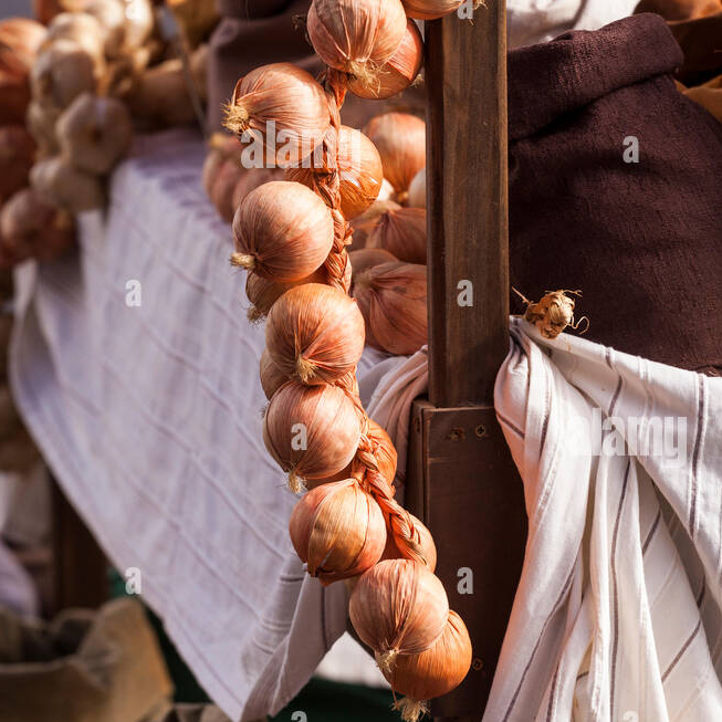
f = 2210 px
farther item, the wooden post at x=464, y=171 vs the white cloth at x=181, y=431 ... the white cloth
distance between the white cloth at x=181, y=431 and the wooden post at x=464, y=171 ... 0.5 m
